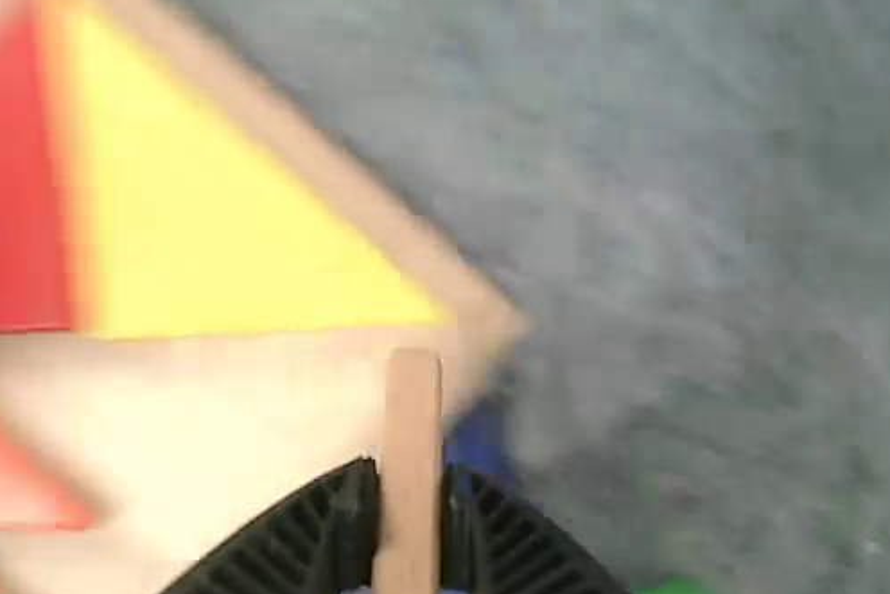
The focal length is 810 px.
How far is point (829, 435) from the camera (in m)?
0.177
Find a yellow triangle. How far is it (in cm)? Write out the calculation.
Pixel: (212, 200)
Endpoints: (88, 330), (254, 141)
Size in the image = √((254 − 88)² + (330 − 141)²) = 252 px
Physical size ≈ 4.9 cm
Depth = focal length × physical size / size in the image = 810 × 4.9 / 252 = 15.8 cm
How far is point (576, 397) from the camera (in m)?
0.173
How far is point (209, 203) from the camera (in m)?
0.160
